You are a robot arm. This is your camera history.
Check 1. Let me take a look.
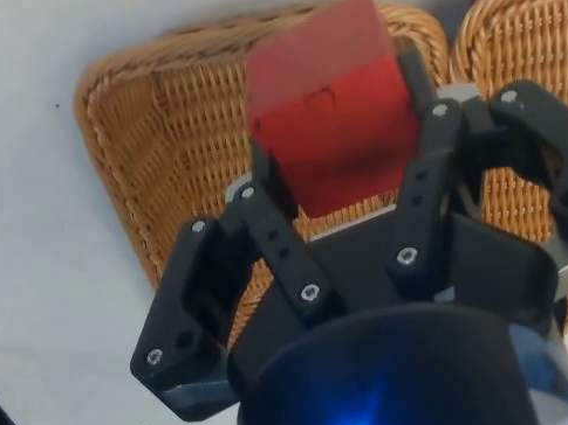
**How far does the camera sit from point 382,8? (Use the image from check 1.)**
34.6 centimetres.

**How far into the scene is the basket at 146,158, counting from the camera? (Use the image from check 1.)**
43.3 centimetres.

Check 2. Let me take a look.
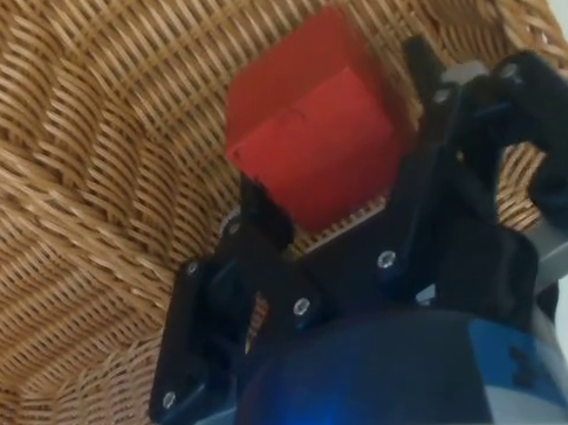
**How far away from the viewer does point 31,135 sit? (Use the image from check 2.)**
26.6 centimetres.

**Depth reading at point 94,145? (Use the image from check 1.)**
38.5 centimetres.

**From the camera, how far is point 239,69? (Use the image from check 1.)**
42.4 centimetres.

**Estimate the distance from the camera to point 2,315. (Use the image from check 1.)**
58.6 centimetres.

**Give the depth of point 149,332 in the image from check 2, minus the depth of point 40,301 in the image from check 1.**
-16.0 centimetres.

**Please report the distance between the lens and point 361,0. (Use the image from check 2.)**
28.7 centimetres.

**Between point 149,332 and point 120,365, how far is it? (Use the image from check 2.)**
3.0 centimetres.

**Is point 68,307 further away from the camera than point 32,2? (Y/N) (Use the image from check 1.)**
Y.

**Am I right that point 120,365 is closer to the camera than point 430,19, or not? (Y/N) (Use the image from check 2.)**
N.

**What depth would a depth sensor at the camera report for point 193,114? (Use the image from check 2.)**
31.3 centimetres.

